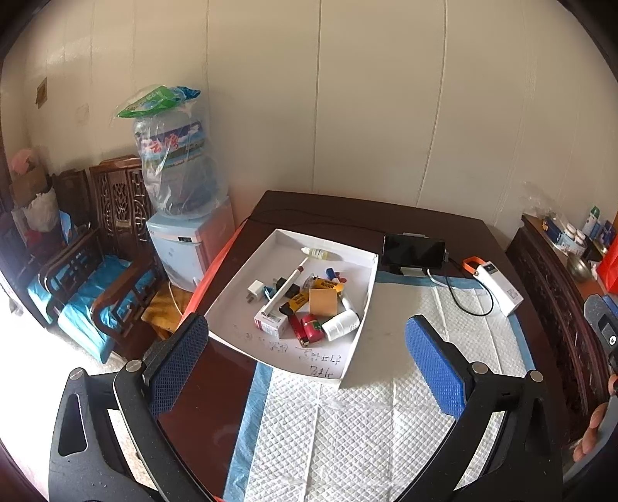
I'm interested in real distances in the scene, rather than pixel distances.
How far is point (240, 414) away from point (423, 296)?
42.0 cm

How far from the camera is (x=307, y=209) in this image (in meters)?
0.729

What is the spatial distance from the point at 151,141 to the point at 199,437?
0.729 metres

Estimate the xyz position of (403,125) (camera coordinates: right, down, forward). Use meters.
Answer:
(0.310, -0.404, 0.632)

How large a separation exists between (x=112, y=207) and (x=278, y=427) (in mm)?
1284

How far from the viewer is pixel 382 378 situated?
0.333m

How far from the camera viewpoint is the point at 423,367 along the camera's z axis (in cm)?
8.7

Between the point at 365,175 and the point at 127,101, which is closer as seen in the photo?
the point at 127,101

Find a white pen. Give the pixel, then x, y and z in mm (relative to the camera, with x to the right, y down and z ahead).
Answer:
(284,290), at (-39, 68, 430)

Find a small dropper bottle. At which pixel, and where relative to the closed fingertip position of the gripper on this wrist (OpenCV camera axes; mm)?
(317,253), offset (27, -33, 426)

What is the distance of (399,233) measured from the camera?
25.68 inches

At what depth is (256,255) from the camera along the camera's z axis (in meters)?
0.512

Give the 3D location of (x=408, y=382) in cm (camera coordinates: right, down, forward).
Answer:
(16.8, 21.2, 32.3)

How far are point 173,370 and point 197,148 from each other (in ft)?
2.382

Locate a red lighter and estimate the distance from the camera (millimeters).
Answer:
(298, 329), 388 millimeters

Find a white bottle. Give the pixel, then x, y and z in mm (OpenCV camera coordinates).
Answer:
(341, 325), at (58, 120, 376)

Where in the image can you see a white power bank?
(498,288)

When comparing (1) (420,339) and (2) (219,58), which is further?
(2) (219,58)

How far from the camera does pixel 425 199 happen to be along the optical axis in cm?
77.4

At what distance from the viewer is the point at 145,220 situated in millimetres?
948

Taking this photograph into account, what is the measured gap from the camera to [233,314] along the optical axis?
0.423 metres

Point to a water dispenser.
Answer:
(185, 247)

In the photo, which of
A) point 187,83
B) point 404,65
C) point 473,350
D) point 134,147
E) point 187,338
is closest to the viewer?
point 187,338
